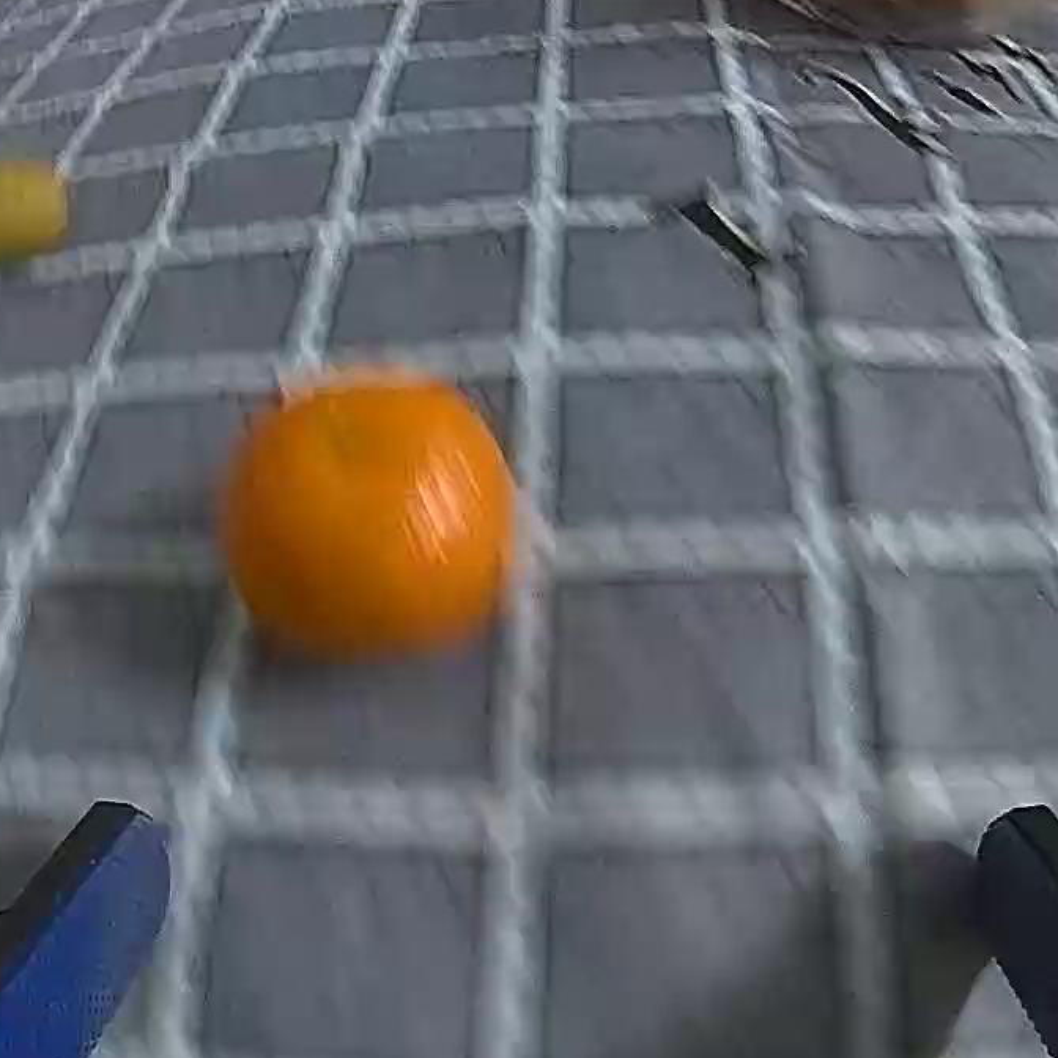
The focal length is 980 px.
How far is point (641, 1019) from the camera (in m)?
0.10
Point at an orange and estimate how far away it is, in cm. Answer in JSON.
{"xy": [367, 515], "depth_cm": 11.2}
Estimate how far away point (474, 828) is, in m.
0.12
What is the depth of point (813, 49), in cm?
21.7
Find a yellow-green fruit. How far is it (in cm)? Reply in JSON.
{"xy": [10, 208], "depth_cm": 17.9}
